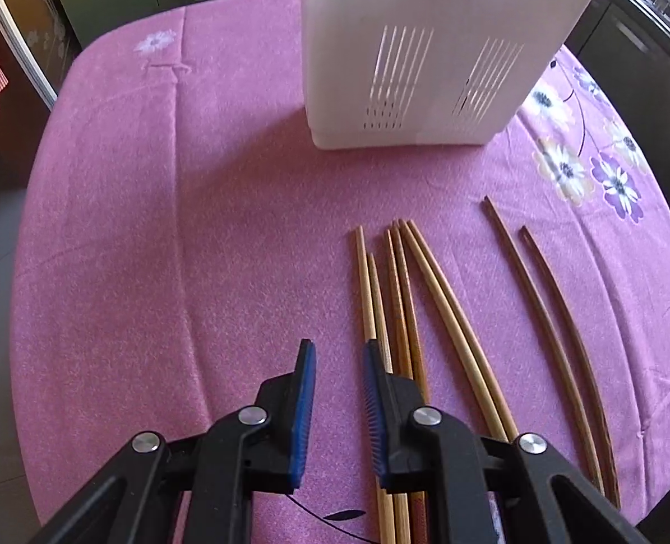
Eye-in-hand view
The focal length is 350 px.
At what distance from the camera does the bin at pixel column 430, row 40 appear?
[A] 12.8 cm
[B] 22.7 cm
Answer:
[A] 12.8 cm
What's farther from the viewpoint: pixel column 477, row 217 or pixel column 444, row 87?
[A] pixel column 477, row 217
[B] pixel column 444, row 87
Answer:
[A] pixel column 477, row 217
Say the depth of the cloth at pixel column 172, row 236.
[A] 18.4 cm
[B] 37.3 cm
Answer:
[A] 18.4 cm
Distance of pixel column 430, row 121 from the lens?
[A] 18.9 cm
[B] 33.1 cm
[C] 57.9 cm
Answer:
[A] 18.9 cm
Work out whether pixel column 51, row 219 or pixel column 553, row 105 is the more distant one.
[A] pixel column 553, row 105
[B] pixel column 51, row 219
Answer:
[A] pixel column 553, row 105
